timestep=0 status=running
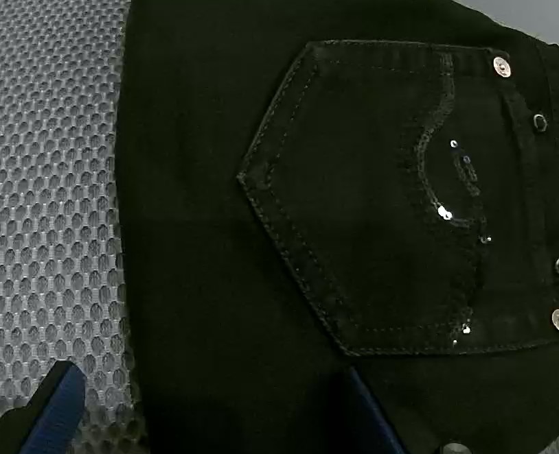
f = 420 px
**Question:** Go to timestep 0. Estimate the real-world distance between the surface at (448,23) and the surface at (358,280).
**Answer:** That's roughly 4.7 inches.

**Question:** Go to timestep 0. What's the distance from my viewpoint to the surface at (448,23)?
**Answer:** It's roughly 6.2 inches from the lens.

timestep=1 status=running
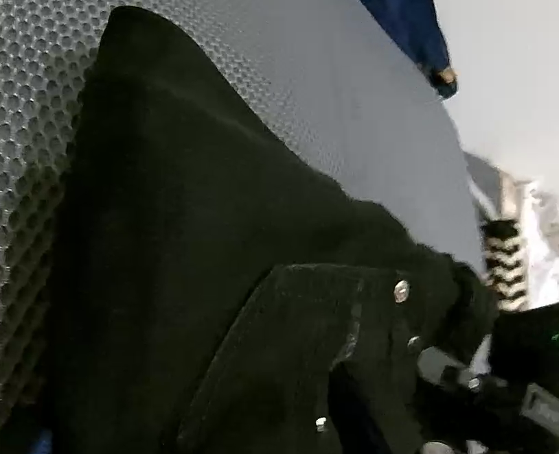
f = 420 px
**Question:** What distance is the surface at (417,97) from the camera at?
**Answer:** The depth is 21.9 inches.

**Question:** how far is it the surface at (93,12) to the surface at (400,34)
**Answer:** ~19.1 inches

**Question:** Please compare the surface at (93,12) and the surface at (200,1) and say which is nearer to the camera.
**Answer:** The surface at (93,12), it seems.

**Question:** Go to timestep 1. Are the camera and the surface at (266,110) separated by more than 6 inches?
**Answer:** yes

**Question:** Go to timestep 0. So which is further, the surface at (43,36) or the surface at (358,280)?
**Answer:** The surface at (43,36) is deeper.

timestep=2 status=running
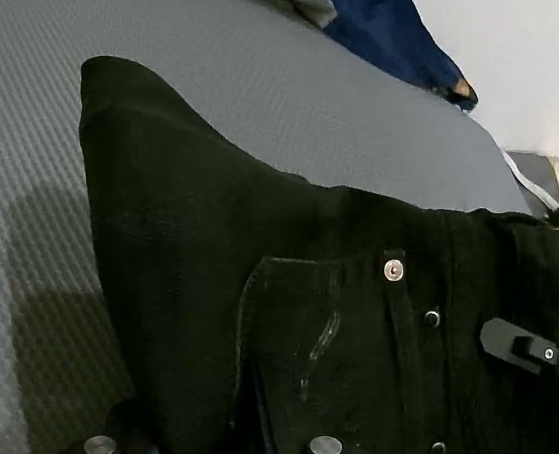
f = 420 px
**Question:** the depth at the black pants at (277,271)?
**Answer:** Close to 5.6 inches.

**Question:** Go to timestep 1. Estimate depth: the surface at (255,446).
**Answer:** 4.7 inches, roughly.

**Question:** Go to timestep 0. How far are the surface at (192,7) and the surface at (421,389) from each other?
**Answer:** Somewhere around 5.8 inches.

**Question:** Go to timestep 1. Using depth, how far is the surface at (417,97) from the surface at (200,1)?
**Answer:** roughly 16.9 inches

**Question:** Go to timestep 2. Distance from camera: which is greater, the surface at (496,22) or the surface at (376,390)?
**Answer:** Looks like the surface at (496,22).

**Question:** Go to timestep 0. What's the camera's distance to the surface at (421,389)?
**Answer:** The camera is 4.6 inches from the surface at (421,389).

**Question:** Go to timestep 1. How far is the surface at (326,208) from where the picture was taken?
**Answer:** Roughly 6.6 inches from the viewpoint.

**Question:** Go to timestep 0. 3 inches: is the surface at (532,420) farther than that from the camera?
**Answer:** yes

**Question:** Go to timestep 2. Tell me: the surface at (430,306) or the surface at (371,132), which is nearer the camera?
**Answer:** The surface at (430,306).

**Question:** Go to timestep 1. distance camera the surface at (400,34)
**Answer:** Depth: 20.7 inches.

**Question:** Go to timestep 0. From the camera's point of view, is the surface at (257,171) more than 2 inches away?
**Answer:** yes

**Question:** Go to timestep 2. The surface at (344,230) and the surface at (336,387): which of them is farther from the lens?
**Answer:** The farther one is the surface at (344,230).

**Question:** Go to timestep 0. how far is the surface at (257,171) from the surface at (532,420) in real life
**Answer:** roughly 5.1 inches

